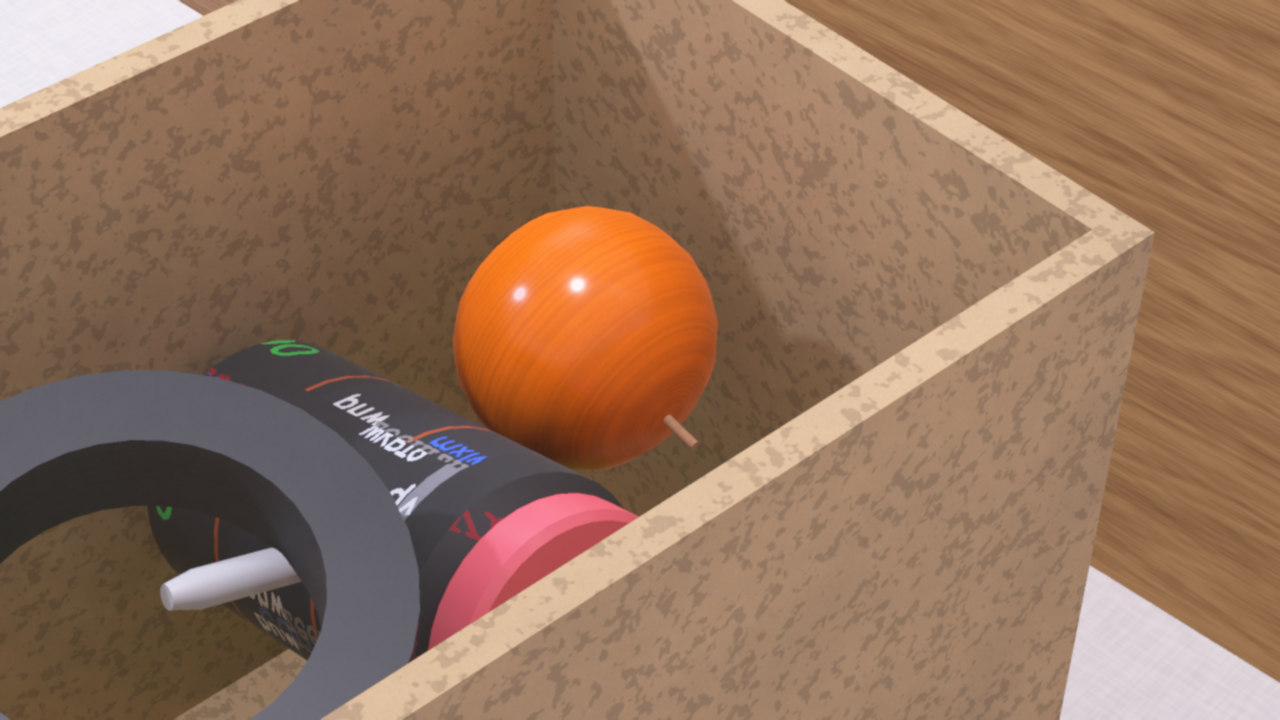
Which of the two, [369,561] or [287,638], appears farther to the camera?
[287,638]

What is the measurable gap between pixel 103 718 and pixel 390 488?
16.9cm

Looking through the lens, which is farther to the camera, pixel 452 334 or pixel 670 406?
pixel 452 334

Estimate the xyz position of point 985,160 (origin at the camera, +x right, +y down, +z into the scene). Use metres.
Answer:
(0.077, -0.044, 0.556)

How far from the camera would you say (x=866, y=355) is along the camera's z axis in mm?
625

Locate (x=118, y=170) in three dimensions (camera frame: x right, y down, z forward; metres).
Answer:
(-0.123, -0.045, 0.588)

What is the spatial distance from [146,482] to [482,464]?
0.08m

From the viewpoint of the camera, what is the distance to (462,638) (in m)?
0.45

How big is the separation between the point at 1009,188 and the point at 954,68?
576 mm

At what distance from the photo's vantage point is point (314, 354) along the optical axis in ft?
2.08

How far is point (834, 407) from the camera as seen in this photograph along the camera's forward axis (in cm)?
49.7

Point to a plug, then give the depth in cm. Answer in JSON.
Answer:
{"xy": [228, 580], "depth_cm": 53.5}

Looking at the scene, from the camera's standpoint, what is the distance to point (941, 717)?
59.8cm

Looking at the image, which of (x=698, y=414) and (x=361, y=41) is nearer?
(x=361, y=41)

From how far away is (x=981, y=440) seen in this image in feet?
1.75

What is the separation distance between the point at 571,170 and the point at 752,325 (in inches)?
2.91

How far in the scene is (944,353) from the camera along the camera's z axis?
510 mm

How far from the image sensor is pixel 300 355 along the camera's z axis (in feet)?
2.07
